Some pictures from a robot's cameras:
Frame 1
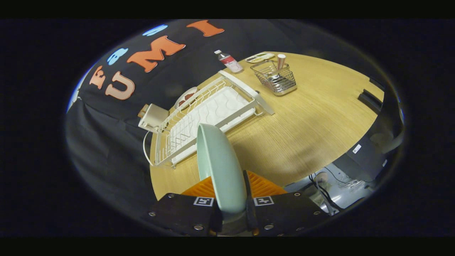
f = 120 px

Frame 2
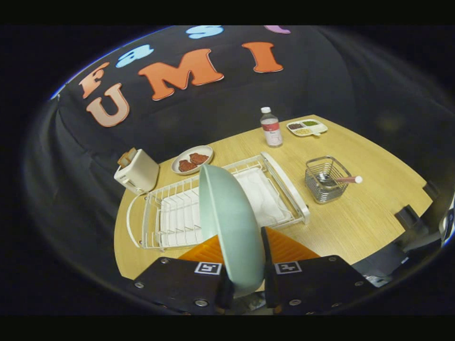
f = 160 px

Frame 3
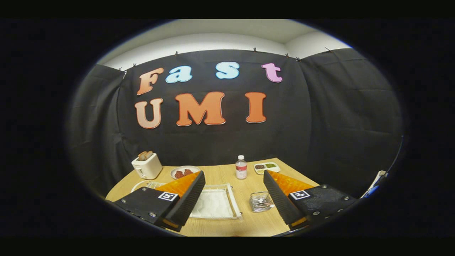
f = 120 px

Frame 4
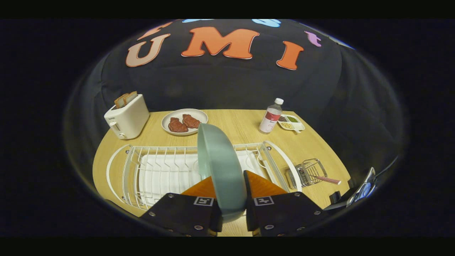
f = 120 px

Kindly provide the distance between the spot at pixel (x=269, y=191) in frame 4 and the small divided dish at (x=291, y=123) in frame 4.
582 millimeters
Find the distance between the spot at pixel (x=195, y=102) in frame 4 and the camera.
614 millimeters
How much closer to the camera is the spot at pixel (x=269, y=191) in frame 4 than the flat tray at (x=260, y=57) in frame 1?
405 millimeters
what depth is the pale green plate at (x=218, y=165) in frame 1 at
91 millimeters
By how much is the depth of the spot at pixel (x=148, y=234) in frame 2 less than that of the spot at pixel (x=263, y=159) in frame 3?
490 millimeters
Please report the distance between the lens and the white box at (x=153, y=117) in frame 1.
555 millimeters
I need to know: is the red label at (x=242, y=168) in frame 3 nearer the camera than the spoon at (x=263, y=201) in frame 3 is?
no
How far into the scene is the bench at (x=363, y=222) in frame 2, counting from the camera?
214 millimeters
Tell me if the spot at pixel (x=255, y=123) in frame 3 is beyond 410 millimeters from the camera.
yes
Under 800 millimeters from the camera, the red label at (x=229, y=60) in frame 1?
yes
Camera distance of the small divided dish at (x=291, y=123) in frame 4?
569 millimeters
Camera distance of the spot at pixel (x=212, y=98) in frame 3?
790 millimeters
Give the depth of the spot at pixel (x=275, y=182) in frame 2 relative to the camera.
413 millimeters
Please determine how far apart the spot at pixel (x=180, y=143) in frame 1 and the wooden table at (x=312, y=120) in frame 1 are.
440 millimeters
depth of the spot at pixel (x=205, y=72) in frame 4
501 millimeters
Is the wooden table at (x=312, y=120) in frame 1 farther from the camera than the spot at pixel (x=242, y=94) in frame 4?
no
